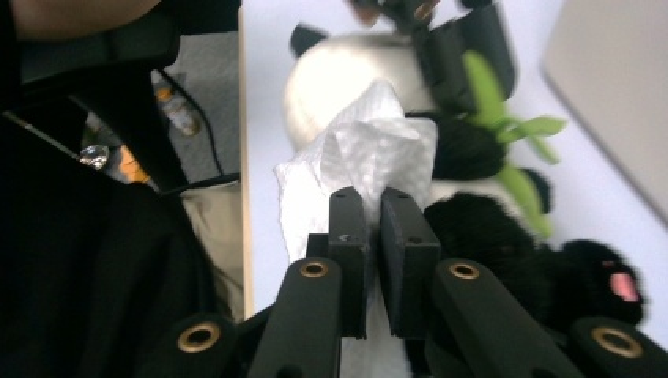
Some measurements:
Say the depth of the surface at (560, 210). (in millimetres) 256mm.
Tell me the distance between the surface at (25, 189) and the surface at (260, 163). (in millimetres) 206mm.
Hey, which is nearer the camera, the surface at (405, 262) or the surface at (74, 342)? The surface at (405, 262).
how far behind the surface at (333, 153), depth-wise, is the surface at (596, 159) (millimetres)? 160mm.
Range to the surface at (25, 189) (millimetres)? 300mm.
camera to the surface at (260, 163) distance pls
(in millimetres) 321mm.
